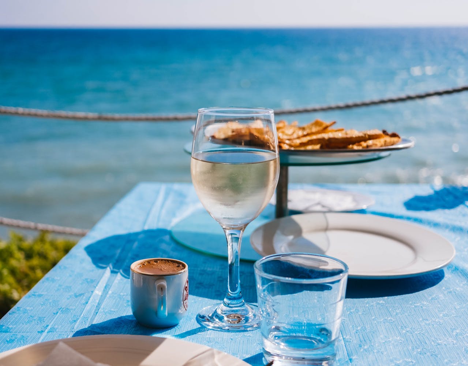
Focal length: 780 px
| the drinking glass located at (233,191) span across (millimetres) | 68 |
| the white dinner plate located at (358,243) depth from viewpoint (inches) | 34.5 |
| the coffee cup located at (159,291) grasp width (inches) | 2.0 |
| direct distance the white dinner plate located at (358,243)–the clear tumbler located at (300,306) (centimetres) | 26.7 |
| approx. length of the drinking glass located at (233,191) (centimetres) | 19.8 |
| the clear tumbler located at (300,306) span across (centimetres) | 6.6 |
